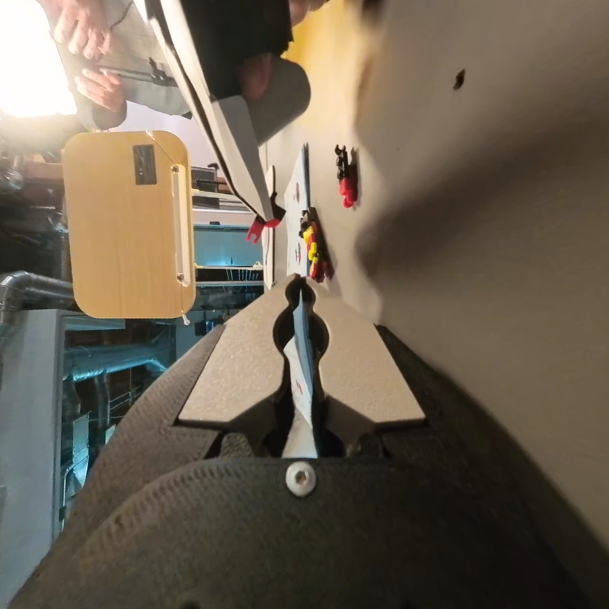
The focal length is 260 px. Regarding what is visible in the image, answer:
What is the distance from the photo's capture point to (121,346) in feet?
14.42

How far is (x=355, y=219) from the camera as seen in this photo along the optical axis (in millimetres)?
145

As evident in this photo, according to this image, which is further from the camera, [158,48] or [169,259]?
[158,48]

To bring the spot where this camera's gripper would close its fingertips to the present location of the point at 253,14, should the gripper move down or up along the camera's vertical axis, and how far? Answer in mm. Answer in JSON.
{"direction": "up", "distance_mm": 107}

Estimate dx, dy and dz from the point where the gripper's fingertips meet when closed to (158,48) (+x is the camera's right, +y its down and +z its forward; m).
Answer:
(-0.383, -0.654, 0.516)

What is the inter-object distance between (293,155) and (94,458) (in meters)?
4.83

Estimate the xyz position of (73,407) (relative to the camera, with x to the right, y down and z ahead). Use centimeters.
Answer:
(-273.3, 121.7, 302.2)

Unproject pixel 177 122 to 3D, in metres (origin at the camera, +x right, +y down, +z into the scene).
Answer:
(-1.565, -2.237, 3.147)

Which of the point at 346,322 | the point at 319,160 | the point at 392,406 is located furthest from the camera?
the point at 319,160

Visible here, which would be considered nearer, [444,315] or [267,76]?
[444,315]

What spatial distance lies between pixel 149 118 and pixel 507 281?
174.00 inches

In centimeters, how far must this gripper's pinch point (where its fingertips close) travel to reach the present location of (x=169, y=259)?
42.2

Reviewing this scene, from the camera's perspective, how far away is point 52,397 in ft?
7.54

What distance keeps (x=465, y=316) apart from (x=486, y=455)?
0.119 ft

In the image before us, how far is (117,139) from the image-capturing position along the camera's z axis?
467 mm

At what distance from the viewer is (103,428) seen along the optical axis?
12.190 feet

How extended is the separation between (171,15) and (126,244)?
0.47 m

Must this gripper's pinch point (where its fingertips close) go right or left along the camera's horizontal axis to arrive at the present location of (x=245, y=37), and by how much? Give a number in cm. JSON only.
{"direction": "left", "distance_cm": 2.6}

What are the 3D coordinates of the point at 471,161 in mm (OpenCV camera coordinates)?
(48, -41, 73)

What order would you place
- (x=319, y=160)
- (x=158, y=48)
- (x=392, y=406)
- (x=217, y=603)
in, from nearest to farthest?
1. (x=217, y=603)
2. (x=392, y=406)
3. (x=319, y=160)
4. (x=158, y=48)

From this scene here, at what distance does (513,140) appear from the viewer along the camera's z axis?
0.06m

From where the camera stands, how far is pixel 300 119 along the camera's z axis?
0.26m

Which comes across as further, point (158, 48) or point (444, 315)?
point (158, 48)

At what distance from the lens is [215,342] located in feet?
0.29

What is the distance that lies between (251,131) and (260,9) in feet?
0.14

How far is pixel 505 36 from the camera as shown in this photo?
6.3cm

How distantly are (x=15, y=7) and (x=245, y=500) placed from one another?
1.06m
